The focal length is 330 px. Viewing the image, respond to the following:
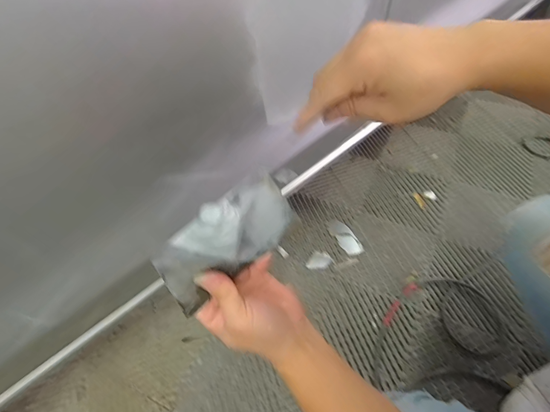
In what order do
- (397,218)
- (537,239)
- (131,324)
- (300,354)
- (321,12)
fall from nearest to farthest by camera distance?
1. (300,354)
2. (321,12)
3. (537,239)
4. (131,324)
5. (397,218)

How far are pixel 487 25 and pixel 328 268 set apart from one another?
649 millimetres

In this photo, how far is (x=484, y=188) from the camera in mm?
920

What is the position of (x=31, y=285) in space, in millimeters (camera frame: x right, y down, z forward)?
(-269, 88, 369)

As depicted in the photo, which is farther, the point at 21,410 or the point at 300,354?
the point at 21,410

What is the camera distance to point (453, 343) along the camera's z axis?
688 mm

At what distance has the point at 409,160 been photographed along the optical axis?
1.014 metres

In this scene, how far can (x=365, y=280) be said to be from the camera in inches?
31.35

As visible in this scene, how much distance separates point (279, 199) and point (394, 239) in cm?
65.6

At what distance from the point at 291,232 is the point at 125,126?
567 mm

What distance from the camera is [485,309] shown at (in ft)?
2.350

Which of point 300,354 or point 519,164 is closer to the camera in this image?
point 300,354

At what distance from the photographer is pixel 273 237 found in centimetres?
29.7

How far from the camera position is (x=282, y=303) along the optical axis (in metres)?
0.314

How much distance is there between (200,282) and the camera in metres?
0.285

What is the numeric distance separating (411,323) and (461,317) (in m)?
0.107

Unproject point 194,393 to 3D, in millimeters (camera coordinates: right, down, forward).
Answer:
(-166, 390, 688)

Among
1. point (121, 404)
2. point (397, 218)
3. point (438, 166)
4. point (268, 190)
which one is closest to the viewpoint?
point (268, 190)

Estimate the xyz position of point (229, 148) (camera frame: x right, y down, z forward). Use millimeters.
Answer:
(-62, -78, 454)

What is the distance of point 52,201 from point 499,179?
3.413ft

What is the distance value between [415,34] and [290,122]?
225mm

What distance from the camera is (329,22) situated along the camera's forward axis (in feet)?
1.311

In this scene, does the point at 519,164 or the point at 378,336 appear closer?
the point at 378,336
